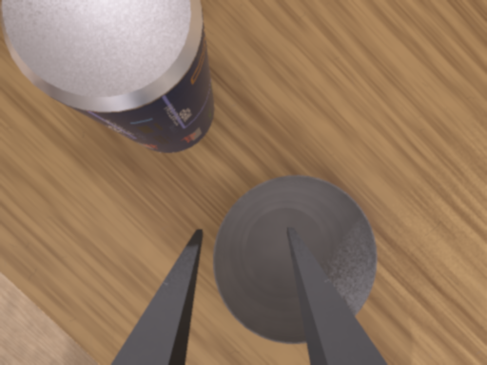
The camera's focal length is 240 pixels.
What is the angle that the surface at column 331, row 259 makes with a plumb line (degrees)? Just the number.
53
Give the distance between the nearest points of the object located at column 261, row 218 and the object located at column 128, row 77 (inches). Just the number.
2.1
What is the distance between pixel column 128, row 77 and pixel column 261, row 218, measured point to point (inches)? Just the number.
5.4
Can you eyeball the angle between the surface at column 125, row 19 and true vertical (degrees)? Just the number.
90
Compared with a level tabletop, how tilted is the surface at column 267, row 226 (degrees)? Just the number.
0
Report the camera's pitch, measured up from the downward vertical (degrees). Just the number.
5
